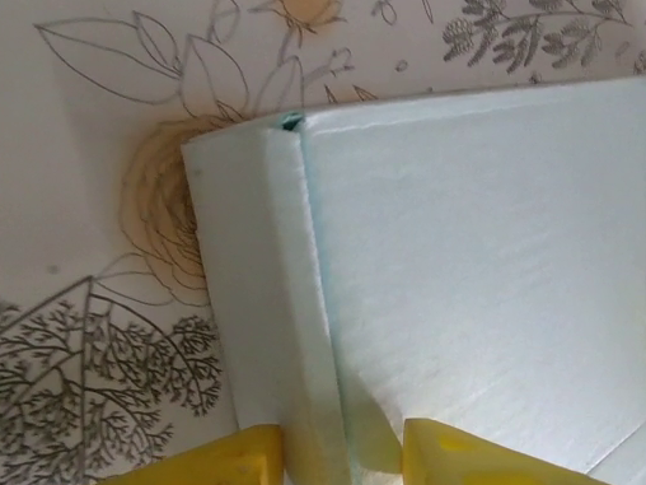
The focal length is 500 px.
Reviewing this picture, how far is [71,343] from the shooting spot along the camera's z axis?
0.096 m

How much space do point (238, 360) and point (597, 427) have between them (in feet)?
0.333

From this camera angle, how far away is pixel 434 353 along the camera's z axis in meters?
0.095

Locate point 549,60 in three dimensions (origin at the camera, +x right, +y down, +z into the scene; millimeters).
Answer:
(79, -63, 173)

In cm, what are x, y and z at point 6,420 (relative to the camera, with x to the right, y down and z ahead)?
(-5.9, 3.3, 9.1)

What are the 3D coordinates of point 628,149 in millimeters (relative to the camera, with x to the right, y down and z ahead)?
(82, -25, 132)

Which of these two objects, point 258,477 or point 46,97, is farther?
point 46,97

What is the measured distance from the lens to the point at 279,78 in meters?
0.117

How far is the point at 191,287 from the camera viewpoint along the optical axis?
109mm

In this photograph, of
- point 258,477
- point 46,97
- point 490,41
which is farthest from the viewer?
point 490,41

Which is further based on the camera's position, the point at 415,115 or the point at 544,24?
the point at 544,24

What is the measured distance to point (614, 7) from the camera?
0.634ft

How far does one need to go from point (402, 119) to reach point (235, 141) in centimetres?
3.0

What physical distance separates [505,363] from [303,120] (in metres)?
0.070

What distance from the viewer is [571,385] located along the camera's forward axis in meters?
0.123

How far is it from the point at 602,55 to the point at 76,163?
191 mm

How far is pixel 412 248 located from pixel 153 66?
63 mm

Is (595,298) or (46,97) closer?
(46,97)

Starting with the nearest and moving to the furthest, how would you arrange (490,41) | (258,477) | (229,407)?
(258,477), (229,407), (490,41)

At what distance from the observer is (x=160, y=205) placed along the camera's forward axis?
0.341ft

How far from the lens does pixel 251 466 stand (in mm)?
73

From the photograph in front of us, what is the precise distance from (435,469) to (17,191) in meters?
0.085

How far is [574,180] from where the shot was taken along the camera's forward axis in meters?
0.118
